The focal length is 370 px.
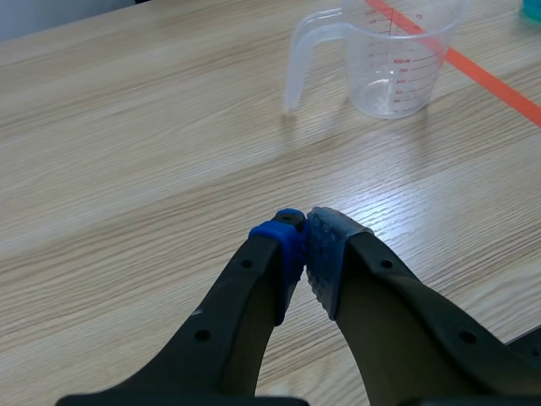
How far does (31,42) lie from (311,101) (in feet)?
1.365

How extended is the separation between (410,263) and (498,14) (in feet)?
1.159

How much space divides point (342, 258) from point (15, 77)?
0.520m

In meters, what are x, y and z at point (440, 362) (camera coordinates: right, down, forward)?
(0.028, 0.026, 0.059)

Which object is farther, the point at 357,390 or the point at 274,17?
the point at 274,17

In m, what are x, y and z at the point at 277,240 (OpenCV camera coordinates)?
(0.002, 0.010, 0.096)

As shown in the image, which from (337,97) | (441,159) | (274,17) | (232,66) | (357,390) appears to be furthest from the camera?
(274,17)

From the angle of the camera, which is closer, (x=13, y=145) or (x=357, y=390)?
(x=357, y=390)

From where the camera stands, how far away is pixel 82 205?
0.310 m

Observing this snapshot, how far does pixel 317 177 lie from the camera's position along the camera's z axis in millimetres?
298

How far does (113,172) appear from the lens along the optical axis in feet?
1.083

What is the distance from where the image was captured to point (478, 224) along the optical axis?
25.3 cm

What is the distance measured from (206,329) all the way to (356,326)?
0.042 m

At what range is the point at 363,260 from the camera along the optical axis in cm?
8.4

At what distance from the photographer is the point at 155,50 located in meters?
0.457

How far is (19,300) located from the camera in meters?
0.260

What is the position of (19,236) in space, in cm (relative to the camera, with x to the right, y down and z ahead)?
(-20.3, 2.7, 29.7)

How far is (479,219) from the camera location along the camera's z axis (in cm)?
25.5

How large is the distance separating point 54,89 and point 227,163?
259 millimetres

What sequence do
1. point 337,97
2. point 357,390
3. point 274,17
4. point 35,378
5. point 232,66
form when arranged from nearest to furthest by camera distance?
point 357,390 < point 35,378 < point 337,97 < point 232,66 < point 274,17

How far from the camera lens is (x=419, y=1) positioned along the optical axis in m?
0.309

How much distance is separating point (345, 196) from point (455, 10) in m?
0.166

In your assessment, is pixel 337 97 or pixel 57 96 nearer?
pixel 337 97
